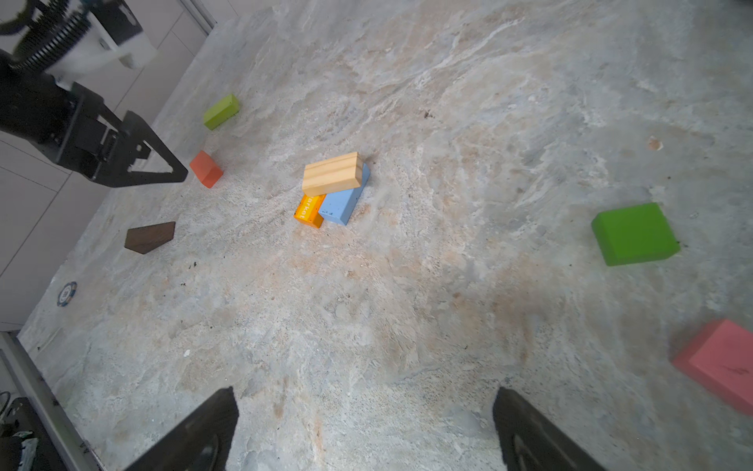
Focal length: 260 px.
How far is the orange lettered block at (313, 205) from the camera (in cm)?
26.0
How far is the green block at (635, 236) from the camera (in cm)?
15.3
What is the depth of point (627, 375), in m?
0.15
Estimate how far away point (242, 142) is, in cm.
39.7
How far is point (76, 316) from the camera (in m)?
0.41
